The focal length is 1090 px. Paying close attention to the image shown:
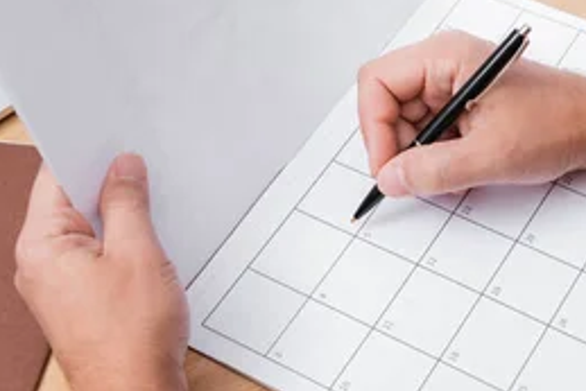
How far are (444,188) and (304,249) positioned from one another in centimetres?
10

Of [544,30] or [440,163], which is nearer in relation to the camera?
[440,163]

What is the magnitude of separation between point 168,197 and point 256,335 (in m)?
0.10

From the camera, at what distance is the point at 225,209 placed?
708 mm

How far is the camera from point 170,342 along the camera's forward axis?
63 cm

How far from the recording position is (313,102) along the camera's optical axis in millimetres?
762

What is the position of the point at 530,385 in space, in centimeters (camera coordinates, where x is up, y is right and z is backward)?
(-11, 14, -63)

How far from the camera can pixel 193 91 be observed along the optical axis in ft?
2.28

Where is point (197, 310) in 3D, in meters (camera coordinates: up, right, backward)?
(-0.07, -0.06, -0.68)

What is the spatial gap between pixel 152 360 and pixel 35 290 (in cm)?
8

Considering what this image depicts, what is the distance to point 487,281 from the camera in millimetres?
669

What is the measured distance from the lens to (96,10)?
2.07 feet

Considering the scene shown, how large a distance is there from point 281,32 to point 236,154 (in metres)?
0.10

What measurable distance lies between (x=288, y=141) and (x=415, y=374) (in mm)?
192

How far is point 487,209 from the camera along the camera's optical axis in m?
0.70

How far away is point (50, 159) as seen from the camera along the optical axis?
62 cm

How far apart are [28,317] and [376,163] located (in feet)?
0.78

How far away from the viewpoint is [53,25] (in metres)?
0.61

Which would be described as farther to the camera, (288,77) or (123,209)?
(288,77)

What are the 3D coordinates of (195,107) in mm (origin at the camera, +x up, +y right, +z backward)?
(56, -62, -697)
